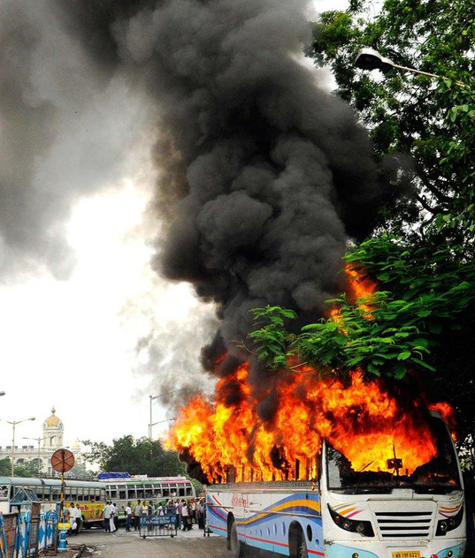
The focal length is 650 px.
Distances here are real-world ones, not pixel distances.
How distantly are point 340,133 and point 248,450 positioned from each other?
8.23m

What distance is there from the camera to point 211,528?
1780 cm

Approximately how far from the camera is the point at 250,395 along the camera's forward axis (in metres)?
13.8

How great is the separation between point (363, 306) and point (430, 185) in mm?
5037

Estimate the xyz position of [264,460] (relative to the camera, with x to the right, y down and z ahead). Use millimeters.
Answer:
(556, 3685, 13092)

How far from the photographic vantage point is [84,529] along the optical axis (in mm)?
32660

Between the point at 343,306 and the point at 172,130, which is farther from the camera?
the point at 172,130

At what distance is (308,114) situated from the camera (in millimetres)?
16684

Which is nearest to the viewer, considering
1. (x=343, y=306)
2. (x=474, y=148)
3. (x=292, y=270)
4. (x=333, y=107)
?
(x=474, y=148)

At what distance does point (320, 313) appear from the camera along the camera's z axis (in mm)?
13513

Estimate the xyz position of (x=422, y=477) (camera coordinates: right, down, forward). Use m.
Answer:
(2.80, 3.01, 9.79)

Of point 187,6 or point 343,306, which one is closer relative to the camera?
point 343,306

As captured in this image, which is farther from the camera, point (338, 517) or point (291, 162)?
point (291, 162)

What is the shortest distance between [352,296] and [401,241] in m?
3.04

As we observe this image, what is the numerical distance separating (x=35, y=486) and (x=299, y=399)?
22.2 metres

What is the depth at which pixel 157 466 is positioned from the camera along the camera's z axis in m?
61.8

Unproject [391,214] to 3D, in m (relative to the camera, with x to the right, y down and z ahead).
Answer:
(3.89, -1.64, 16.39)

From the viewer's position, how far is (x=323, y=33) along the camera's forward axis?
16612 millimetres

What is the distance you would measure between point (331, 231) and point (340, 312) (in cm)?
279

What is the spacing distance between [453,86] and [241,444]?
9.39 metres

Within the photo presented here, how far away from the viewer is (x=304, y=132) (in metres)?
16.7

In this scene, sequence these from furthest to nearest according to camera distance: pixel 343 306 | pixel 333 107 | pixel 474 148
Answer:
pixel 333 107 > pixel 343 306 > pixel 474 148

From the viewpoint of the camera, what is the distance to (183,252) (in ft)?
57.1
